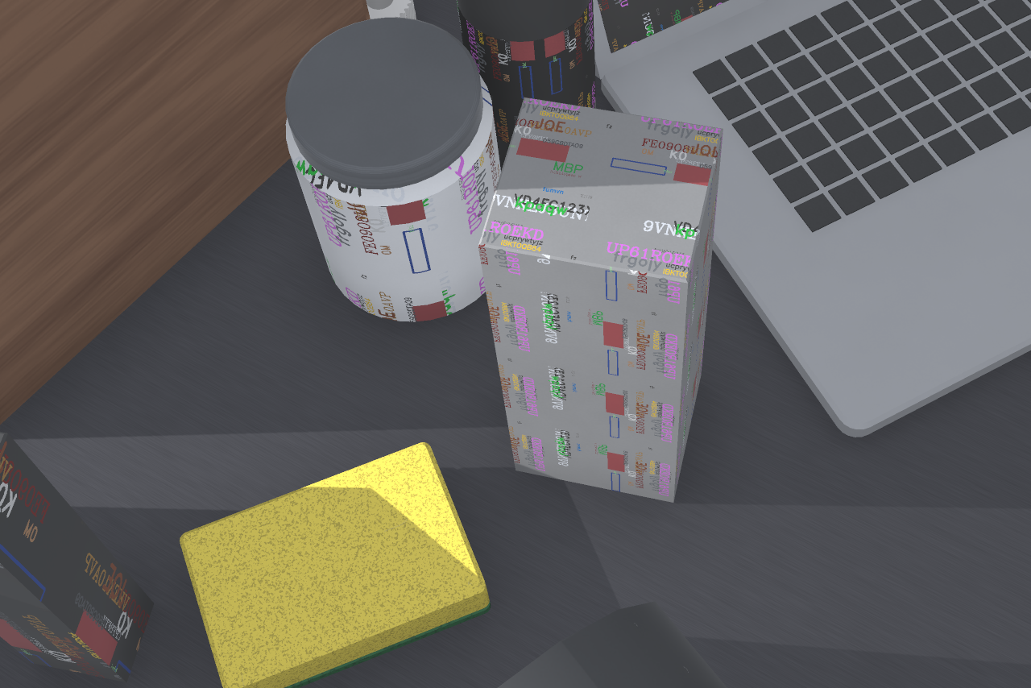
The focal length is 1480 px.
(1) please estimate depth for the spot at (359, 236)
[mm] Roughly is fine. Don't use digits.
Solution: Six hundred thirty-eight millimetres.
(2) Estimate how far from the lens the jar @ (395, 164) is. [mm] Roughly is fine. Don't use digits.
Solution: Five hundred ninety-eight millimetres.
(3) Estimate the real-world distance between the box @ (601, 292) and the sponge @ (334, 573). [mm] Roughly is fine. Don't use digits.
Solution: One hundred eighty-nine millimetres.
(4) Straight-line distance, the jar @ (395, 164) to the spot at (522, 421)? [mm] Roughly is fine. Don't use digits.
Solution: One hundred eighteen millimetres.
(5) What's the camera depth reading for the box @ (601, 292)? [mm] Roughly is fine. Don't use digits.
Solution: Five hundred six millimetres.
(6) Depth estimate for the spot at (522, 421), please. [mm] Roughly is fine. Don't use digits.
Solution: Six hundred sixteen millimetres.
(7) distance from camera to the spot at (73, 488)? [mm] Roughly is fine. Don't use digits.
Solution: Six hundred seventy-five millimetres.
